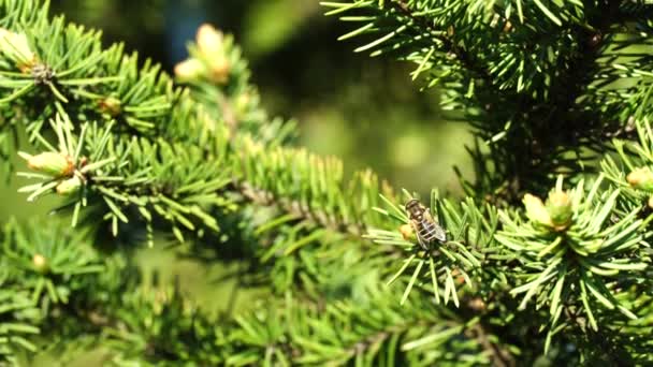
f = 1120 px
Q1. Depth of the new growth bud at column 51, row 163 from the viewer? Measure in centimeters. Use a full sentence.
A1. The new growth bud at column 51, row 163 appears at a camera distance of 29.7 centimeters.

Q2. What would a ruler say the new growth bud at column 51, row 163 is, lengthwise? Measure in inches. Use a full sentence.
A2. Measured end to end, the new growth bud at column 51, row 163 is approximately 0.5 inches.

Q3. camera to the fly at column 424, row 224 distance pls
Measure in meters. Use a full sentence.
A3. The fly at column 424, row 224 lies at roughly 0.275 meters from the camera.

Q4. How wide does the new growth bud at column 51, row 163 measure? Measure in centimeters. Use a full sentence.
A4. To fit around the new growth bud at column 51, row 163, the fingers should spread 0.6 centimeters.

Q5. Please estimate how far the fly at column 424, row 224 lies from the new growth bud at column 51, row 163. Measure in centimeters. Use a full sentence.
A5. From the fly at column 424, row 224 to the new growth bud at column 51, row 163 it is 10.1 centimeters.

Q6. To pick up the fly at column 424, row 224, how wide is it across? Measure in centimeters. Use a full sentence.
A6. Side to side, the width of the fly at column 424, row 224 is about 0.5 centimeters.

